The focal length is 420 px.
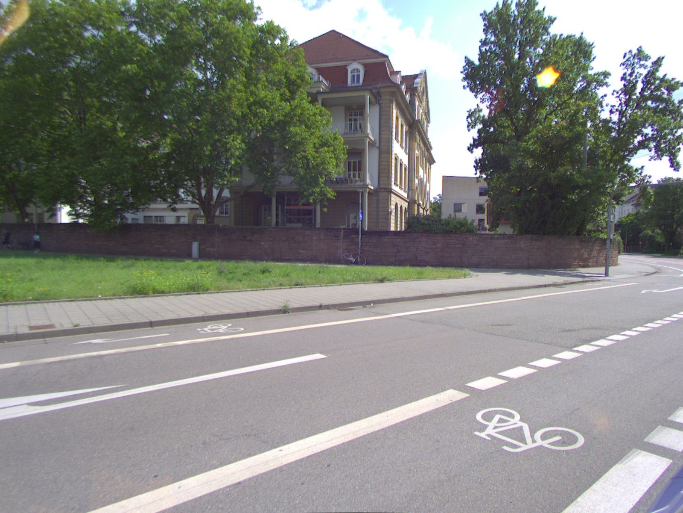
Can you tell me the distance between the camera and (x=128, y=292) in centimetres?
1088

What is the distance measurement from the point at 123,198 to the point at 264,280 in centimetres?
2461

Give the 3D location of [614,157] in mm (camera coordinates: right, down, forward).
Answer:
(20496, -7167, 30983)

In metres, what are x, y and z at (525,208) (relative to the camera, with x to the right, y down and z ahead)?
(13.21, -3.29, 29.77)

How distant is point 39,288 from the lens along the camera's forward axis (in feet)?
35.1

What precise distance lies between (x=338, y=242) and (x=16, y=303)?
19668mm

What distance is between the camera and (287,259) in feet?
93.8

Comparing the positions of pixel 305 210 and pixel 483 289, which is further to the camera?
pixel 305 210

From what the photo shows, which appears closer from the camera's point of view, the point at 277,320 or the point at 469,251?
the point at 277,320

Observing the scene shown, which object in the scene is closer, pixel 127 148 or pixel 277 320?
pixel 277 320

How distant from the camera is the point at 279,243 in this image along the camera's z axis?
28.7 m

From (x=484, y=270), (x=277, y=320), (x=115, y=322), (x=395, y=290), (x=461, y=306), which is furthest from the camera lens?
(x=484, y=270)

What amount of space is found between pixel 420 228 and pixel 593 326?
19.1m

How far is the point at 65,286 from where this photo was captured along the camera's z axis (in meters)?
11.6

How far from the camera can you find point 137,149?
27345 millimetres

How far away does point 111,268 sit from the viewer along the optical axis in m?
17.4

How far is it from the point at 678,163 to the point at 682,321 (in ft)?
80.1

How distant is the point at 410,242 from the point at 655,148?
714 inches

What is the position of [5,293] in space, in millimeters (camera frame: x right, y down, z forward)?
(-7274, 778, 9504)

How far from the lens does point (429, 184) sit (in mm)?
73619

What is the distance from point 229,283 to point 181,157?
17.8 m

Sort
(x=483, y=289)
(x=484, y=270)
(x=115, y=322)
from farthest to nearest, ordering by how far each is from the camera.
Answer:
(x=484, y=270) → (x=483, y=289) → (x=115, y=322)

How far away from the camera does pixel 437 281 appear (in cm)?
1693
